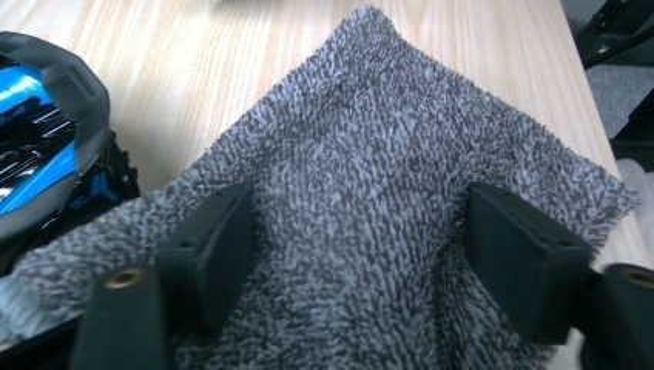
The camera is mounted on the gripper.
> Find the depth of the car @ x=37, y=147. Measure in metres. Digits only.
0.095
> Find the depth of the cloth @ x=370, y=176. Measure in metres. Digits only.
0.102
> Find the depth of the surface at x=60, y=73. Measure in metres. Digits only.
0.102
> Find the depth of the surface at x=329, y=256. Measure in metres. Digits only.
0.092
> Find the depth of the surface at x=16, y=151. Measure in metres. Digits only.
0.094
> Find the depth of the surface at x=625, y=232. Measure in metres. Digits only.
0.096
